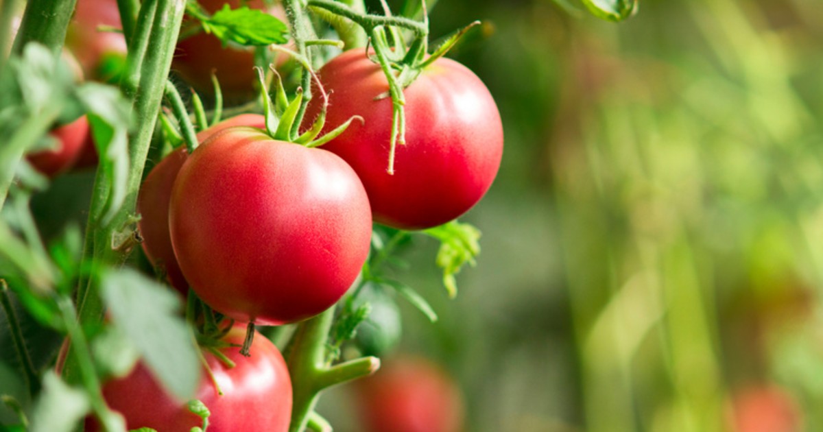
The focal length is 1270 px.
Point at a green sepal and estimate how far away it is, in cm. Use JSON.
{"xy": [334, 132], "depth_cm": 49.7}
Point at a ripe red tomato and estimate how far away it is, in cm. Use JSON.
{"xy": [267, 226], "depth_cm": 47.4}
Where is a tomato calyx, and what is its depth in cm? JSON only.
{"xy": [292, 108], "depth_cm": 49.1}
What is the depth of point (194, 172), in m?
0.48
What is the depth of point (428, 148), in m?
0.52
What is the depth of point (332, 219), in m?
0.48
